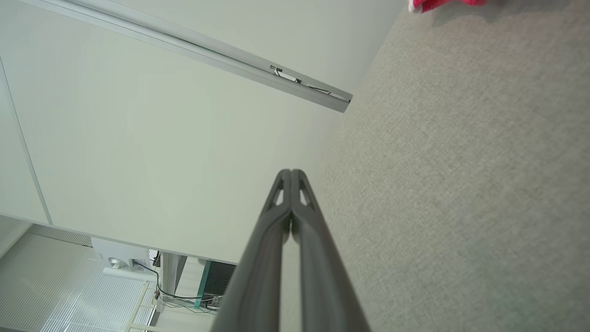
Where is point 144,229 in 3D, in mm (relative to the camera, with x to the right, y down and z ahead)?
(-707, 320, 1059)

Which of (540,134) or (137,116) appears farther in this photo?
(137,116)

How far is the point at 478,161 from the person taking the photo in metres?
0.143

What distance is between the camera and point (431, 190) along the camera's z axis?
170 mm

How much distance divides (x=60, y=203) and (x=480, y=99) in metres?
1.427

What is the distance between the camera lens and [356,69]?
62.6 cm

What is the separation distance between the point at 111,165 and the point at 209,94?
0.506 m

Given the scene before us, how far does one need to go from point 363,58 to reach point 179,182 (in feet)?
2.547

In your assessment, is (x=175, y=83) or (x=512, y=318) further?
(x=175, y=83)

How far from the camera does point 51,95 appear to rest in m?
0.666

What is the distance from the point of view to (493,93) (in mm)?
145

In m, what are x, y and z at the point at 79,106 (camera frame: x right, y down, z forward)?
(-0.677, -0.178, 0.689)

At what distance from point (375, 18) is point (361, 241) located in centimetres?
55.8

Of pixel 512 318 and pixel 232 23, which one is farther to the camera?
pixel 232 23

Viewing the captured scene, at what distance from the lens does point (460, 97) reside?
16.9 cm

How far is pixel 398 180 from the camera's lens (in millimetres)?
207

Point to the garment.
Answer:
(433,3)

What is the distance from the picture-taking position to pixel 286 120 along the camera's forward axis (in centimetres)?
71.7
